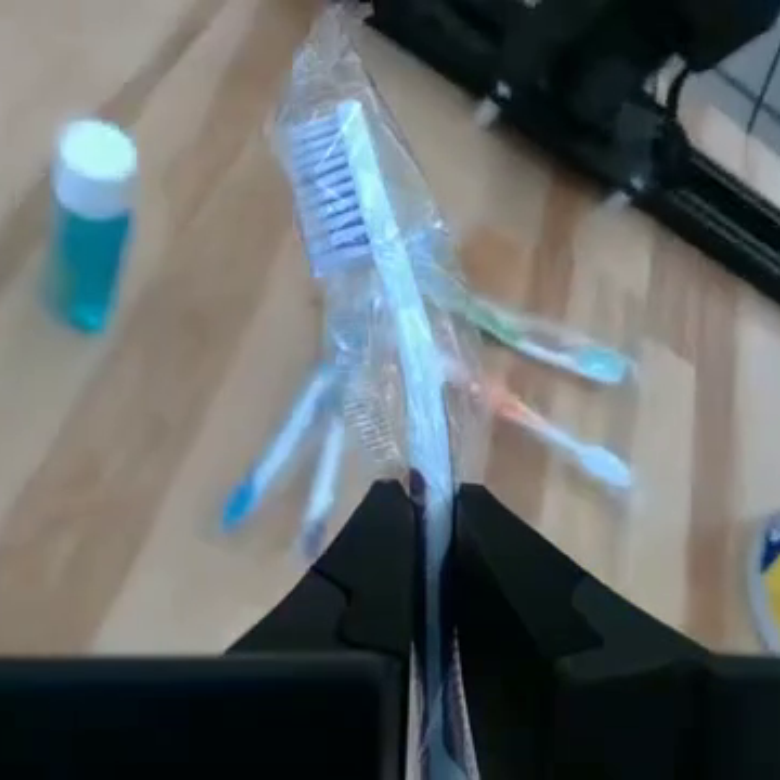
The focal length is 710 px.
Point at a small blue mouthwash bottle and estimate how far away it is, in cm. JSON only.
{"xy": [94, 165], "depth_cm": 20.9}
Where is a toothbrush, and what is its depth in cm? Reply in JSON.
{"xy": [248, 495], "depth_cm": 27.3}
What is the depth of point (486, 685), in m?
0.077
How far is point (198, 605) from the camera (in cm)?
25.9
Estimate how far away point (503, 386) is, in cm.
36.8
